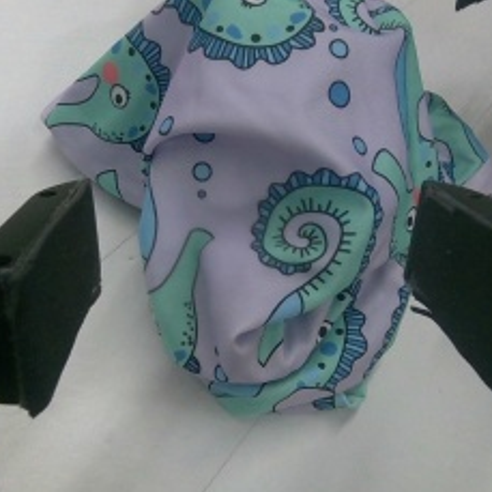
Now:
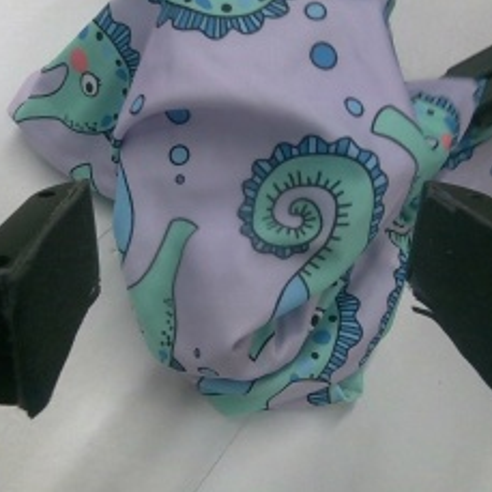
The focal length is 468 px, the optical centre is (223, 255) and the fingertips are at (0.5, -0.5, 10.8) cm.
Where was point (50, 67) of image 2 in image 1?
[82, 77]
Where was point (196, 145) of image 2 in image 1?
[218, 163]
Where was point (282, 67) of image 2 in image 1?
[302, 102]
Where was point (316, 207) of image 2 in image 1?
[323, 232]
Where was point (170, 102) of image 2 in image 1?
[198, 126]
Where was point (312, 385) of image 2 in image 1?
[318, 393]
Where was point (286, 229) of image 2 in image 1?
[293, 248]
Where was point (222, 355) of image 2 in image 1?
[231, 357]
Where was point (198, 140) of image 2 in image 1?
[220, 159]
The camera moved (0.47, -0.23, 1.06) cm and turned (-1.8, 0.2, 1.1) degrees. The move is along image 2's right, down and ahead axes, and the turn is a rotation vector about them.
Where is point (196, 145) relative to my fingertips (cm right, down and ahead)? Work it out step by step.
Match in image 1: (218, 163)
Lens distortion: small
Without the rotation = (218, 163) rotated by (1.8, -0.2, -1.1) degrees = (214, 148)
Disparity in x = 214 - 196 = 18 px
Pixels from centre = 214 - 223 = -9 px
Depth = (focal length * move right - pixels from centre * move ahead) / disparity = (468 * 0.47 - (-9) * 1.06) / 18 = (219.96 - (-9.54)) / 18 = 229.5 / 18 = 12.8 cm
Right of the camera = (x - centre x) * depth / focal length = (196 - 223) * 12.8 / 468 = -0.7 cm
Down from the camera = (y - centre y) * depth / focal length = (145 - 255) * 12.8 / 468 = -3.0 cm
From the fingertips = (right, down, depth) - fingertips = (-0.7, -3.0, 12.8) - (0.5, -0.5, 10.8) = (-1.2, -2.5, 2.0) cm
Would closing now pinch that exact spot? no
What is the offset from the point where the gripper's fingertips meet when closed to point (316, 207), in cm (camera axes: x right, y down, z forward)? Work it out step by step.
Match in image 1: (323, 232)
Lens distortion: small
Without the rotation = (323, 232) rotated by (1.8, -0.2, -1.1) degrees = (321, 215)
Disparity in y = 215 - 207 = 8 px, too small to triangulate
Depth: about 13.2 cm
Right of the camera = (x - centre x) * depth / focal length = (316 - 223) * 13.2 / 468 = 2.6 cm
Down from the camera = (y - centre y) * depth / focal length = (207 - 255) * 13.2 / 468 = -1.4 cm
From the fingertips = (right, down, depth) - fingertips = (2.6, -1.4, 13.2) - (0.5, -0.5, 10.8) = (2.1, -0.9, 2.4) cm
Would closing now pinch that exact spot? no
